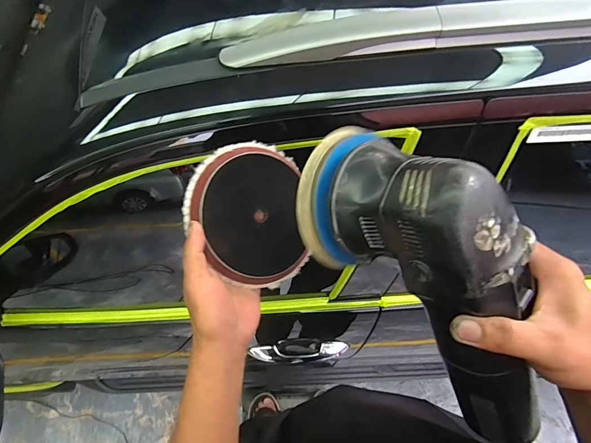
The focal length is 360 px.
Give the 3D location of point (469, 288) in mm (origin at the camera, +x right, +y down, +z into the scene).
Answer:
(109, 43, 252)

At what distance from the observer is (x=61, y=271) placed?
36.76 inches

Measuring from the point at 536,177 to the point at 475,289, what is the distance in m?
1.797

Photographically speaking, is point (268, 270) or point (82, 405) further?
point (82, 405)

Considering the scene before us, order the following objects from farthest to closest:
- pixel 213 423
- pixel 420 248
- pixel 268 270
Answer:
pixel 268 270
pixel 213 423
pixel 420 248

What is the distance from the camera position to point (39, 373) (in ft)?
4.493

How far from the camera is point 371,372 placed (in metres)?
1.560

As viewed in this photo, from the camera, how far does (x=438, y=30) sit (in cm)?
52.8

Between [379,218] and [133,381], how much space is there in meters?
1.722

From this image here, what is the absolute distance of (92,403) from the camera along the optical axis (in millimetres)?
1690

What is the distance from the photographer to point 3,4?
1.101m

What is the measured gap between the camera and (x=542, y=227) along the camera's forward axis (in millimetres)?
1908

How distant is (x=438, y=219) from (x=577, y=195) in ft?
6.156

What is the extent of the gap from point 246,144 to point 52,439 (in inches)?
79.65

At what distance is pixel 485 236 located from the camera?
0.806 feet

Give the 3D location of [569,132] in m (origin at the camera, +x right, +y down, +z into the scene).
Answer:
(0.412, -0.137, 0.621)

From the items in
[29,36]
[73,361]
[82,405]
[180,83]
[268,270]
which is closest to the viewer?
[268,270]

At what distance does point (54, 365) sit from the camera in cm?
141.9

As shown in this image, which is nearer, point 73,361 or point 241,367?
point 241,367

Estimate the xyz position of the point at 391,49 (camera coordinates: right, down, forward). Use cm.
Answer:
(13.2, -24.5, 53.9)

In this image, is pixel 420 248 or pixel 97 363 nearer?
pixel 420 248

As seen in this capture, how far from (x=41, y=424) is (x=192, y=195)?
78.64 inches

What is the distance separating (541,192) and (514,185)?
4.22 inches
